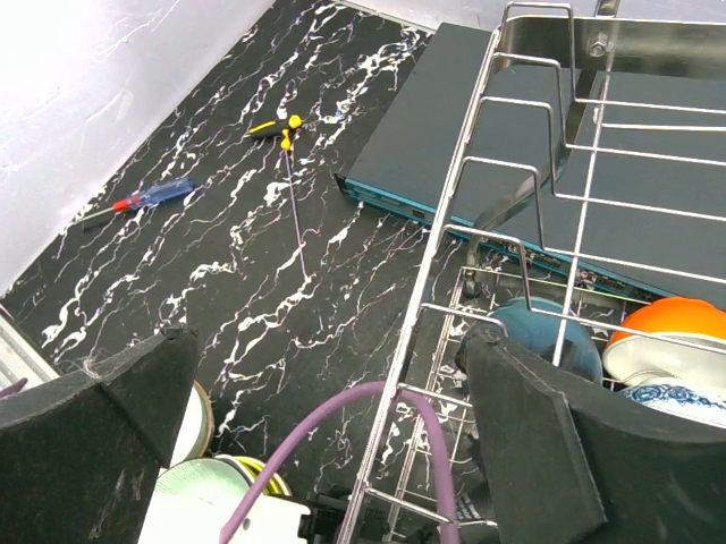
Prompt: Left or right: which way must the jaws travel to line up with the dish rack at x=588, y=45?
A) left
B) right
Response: B) right

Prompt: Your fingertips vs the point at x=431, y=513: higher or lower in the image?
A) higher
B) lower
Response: A) higher

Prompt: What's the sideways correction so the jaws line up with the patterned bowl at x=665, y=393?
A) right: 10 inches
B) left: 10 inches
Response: A) right: 10 inches

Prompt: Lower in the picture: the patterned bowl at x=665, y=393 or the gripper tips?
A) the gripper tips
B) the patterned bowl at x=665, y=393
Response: B) the patterned bowl at x=665, y=393

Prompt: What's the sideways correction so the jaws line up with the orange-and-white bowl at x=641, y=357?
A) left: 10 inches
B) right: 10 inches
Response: B) right: 10 inches

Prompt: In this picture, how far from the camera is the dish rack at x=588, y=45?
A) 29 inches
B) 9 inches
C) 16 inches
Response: B) 9 inches

